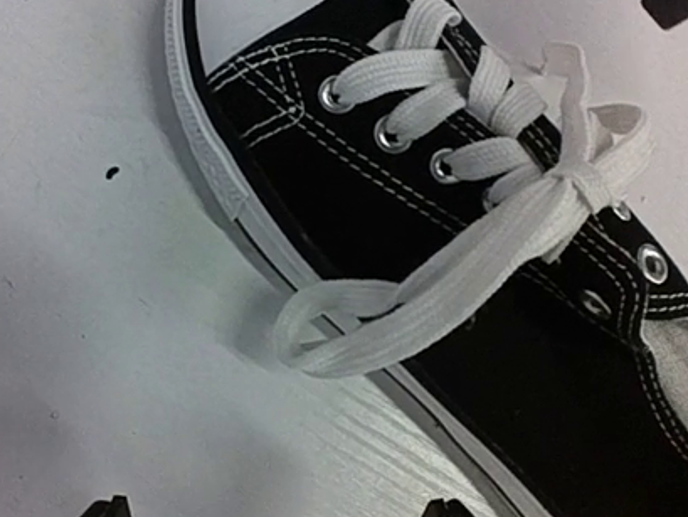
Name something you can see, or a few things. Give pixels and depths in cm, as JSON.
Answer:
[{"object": "knot", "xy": [572, 187], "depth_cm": 11.1}]

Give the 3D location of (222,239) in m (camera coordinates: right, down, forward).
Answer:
(-0.035, -0.005, 0.163)

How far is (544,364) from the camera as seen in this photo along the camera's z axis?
0.448 feet

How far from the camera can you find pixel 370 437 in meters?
0.157

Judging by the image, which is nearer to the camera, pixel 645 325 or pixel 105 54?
pixel 645 325

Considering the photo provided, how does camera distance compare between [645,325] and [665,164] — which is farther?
[665,164]

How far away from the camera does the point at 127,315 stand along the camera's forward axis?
153 millimetres

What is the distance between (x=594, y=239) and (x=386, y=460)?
0.274 ft

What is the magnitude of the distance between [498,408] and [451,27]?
0.094 metres

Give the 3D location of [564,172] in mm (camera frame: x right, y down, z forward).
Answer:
(46, -17, 112)

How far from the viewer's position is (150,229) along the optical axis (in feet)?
0.523

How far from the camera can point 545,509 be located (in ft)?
0.443

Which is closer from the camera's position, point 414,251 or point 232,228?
point 414,251

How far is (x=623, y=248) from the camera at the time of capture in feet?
0.401

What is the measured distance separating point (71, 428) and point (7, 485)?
2.7 centimetres

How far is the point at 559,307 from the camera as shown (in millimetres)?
138

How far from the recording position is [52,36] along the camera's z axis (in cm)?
16.8

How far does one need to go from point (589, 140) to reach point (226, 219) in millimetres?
102
